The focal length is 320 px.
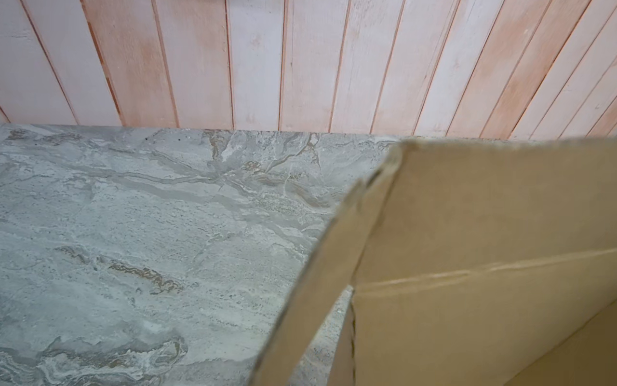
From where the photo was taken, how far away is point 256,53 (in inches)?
17.36

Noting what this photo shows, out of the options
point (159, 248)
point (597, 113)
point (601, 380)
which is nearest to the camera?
point (601, 380)

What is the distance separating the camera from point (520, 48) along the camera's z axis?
1.573 feet

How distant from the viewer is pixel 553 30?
0.47 metres

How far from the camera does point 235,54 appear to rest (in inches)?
17.22

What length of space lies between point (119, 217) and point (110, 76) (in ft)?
0.55

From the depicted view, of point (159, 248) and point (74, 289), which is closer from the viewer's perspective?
point (74, 289)

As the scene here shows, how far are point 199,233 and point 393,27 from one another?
13.44 inches

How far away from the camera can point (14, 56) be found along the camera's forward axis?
1.350 feet

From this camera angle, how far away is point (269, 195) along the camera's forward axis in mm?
414

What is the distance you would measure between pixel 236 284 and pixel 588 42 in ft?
2.02

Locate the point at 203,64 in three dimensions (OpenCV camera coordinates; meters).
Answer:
(-0.125, -0.143, 0.440)

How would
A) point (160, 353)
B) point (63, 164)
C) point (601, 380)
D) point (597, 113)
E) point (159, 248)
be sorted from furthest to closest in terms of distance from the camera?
point (597, 113) → point (63, 164) → point (159, 248) → point (160, 353) → point (601, 380)

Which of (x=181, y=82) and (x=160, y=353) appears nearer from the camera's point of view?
(x=160, y=353)

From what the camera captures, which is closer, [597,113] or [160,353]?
[160,353]

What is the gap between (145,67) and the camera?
43.5 centimetres

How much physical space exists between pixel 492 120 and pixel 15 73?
659 millimetres

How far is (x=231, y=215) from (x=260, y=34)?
0.21m

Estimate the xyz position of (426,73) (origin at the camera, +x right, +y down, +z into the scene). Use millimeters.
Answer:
(176, -162, 486)

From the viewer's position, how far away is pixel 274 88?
47.1 cm

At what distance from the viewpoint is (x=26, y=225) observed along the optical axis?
1.159ft

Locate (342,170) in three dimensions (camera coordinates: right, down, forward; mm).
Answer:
(49, -27, 461)

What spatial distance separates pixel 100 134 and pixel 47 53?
0.09 metres
